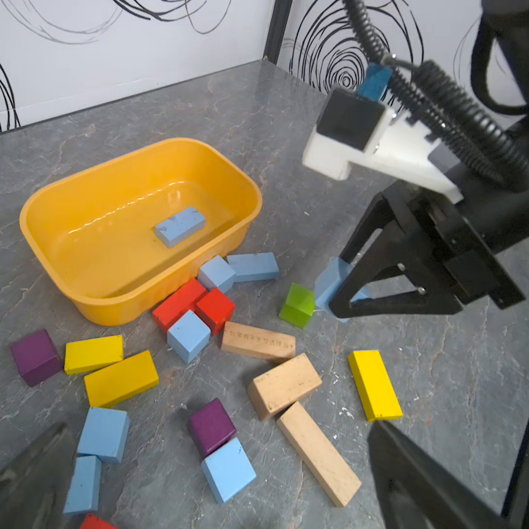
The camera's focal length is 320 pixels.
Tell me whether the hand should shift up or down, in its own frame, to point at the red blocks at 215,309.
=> down
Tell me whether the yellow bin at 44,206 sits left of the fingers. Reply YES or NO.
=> YES
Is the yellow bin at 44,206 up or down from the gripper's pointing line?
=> down
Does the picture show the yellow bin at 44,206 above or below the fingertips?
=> above
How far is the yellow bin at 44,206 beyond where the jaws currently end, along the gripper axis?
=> 25.8 centimeters
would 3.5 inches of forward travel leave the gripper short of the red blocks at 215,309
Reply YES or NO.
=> YES
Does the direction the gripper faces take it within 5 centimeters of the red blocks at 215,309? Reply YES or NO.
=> NO
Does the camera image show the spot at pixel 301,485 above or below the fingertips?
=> below
